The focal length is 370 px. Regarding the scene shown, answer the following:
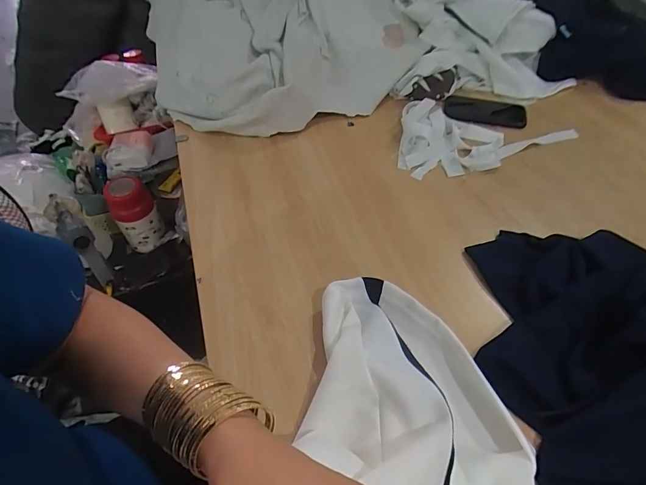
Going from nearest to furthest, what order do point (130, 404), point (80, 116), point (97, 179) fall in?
point (130, 404) → point (97, 179) → point (80, 116)

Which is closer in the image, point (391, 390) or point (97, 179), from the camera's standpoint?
point (391, 390)

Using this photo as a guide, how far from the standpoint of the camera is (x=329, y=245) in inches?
20.76

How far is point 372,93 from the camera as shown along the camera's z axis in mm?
796

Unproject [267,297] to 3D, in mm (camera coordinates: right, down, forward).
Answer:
(-71, 71, 478)

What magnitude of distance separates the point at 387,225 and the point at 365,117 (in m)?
0.288

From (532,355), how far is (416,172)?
0.333 m

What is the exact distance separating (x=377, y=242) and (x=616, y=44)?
70.0 centimetres

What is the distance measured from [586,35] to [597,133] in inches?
10.19

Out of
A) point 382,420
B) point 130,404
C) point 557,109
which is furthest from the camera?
point 557,109

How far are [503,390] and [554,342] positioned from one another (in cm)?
7.5

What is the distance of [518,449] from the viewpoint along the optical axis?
34.5cm

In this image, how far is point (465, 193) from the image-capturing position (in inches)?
23.08

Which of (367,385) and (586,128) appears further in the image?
(586,128)

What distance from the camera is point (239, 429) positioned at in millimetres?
206

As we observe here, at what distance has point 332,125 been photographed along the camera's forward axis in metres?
0.717

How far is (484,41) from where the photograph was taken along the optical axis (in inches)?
30.07

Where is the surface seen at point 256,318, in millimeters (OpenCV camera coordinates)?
(-81, 93, 459)

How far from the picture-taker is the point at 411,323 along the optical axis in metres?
0.443

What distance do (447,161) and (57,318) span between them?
0.581 m

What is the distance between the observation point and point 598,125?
2.281 ft

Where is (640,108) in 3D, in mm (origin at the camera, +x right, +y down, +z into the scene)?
(626, -264, 736)

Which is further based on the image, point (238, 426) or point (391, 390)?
point (391, 390)
